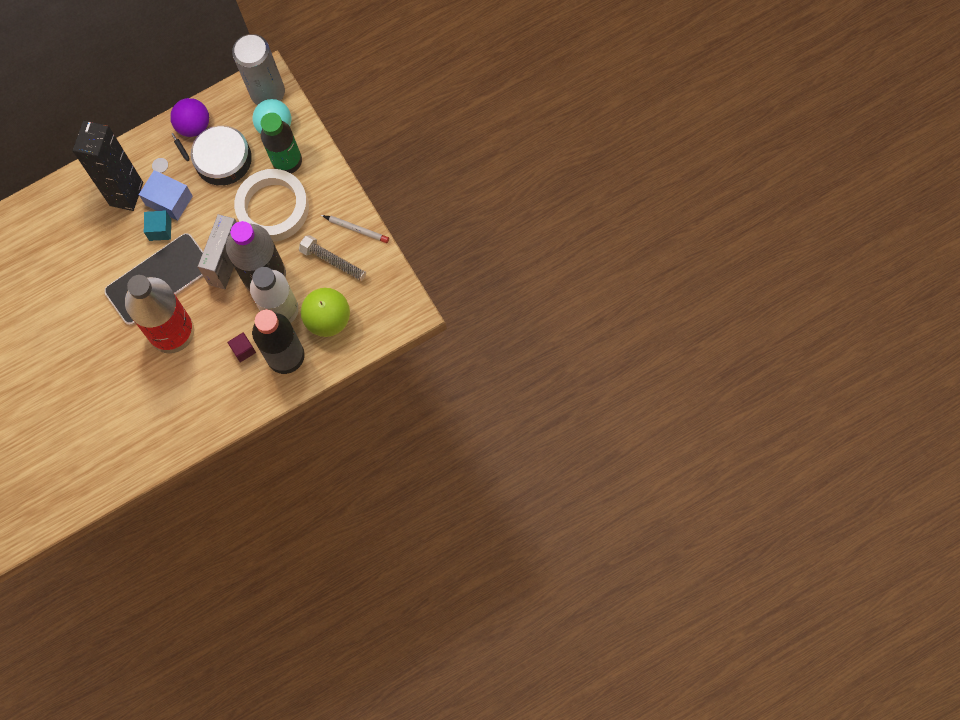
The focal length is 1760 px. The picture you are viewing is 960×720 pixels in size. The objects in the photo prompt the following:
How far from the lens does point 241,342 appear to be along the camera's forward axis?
246.5cm

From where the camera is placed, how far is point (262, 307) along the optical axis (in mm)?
2430

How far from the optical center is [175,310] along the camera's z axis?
2.403m

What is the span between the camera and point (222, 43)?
306.8cm

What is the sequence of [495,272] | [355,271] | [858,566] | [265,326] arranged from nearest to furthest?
[265,326]
[355,271]
[858,566]
[495,272]

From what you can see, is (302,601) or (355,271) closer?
(355,271)

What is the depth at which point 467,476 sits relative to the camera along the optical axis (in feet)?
10.249

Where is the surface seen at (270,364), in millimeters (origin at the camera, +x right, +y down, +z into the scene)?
(-292, 6, 2448)

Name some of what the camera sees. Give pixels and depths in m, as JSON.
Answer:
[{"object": "box", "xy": [108, 165], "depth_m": 2.442}]

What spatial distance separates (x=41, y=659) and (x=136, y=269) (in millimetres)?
892

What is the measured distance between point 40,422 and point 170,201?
36.6cm

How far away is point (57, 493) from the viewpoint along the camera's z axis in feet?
8.014

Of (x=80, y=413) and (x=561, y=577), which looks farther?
(x=561, y=577)

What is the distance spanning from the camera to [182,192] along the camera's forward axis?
253.6cm

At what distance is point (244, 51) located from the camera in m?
2.494

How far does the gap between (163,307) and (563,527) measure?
38.65 inches

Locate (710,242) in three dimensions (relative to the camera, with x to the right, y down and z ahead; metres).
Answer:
(0.425, -0.216, 3.233)

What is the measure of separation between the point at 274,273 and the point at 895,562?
49.46 inches
